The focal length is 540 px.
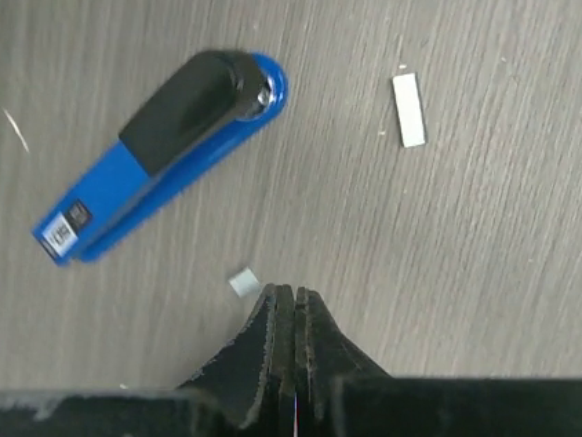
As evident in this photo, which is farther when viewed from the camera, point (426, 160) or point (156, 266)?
point (156, 266)

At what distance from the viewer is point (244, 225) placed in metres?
0.296

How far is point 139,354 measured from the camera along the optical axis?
12.40 inches

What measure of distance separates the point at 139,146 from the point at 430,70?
147 mm

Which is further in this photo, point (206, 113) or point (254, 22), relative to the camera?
point (254, 22)

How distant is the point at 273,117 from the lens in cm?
28.5

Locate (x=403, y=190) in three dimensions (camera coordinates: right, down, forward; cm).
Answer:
(5.9, -1.4, 28.2)

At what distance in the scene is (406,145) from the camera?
0.277 m

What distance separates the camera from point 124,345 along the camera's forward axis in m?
0.315

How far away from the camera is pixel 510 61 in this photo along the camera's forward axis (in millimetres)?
267

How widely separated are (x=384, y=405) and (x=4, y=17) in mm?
334

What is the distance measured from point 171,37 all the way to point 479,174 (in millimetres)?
175

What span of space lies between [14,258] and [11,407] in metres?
0.318

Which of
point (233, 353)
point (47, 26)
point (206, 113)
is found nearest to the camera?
point (233, 353)

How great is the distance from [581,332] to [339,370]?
0.805ft

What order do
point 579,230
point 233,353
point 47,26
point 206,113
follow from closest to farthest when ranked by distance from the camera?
point 233,353
point 206,113
point 579,230
point 47,26

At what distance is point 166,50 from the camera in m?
0.289

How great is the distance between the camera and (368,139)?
0.281 m

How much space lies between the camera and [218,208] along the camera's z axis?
0.974 ft

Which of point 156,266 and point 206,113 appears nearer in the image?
point 206,113

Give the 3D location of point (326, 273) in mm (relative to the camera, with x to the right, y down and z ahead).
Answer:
(19, 30, 294)

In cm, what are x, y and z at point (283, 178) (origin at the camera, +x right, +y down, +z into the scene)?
(-0.4, -2.1, 29.0)

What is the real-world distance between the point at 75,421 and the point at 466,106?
0.270 meters
